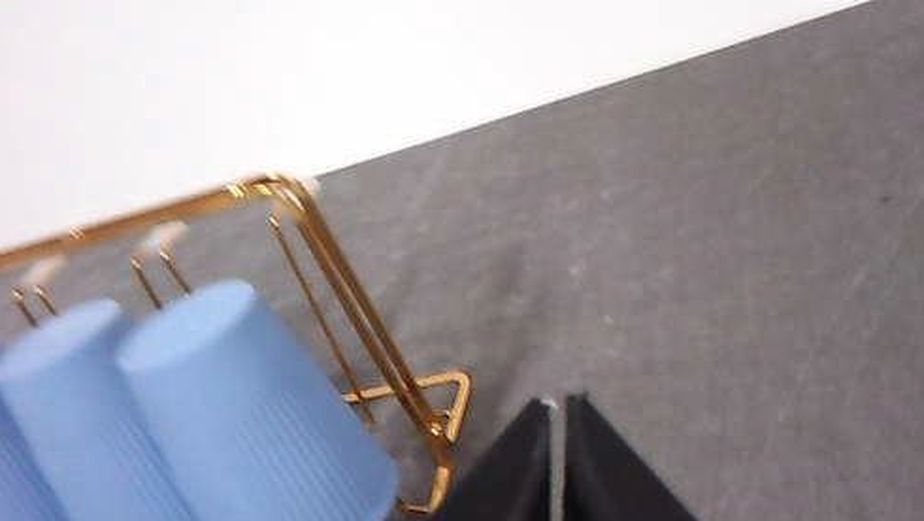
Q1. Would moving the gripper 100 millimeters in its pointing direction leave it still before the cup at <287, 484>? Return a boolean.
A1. true

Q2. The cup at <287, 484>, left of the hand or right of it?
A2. left

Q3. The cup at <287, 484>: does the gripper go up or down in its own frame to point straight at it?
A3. down

